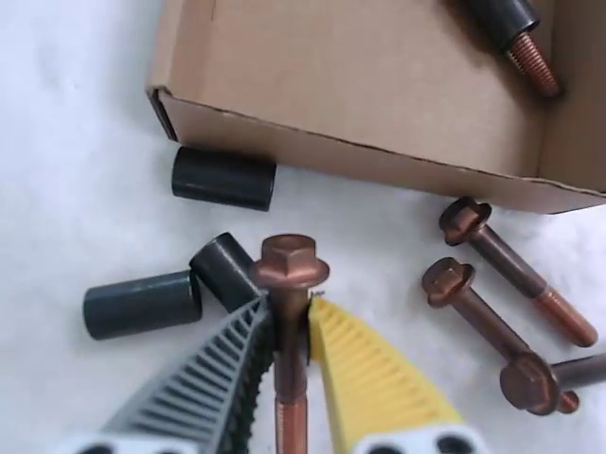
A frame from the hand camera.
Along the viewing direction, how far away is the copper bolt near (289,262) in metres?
The copper bolt near (289,262) has a depth from the camera of 0.109 m.
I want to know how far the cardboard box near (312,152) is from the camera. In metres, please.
Looking through the camera, the cardboard box near (312,152) is about 0.141 m away.
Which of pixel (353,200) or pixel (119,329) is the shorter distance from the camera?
Of pixel (353,200) and pixel (119,329), the one in front from the camera's view is pixel (119,329).
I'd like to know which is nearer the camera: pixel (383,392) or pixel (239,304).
Pixel (383,392) and pixel (239,304) differ in depth, and the closer of them is pixel (383,392).
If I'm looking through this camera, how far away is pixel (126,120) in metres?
Seen from the camera, pixel (126,120) lies at a depth of 0.164 m.
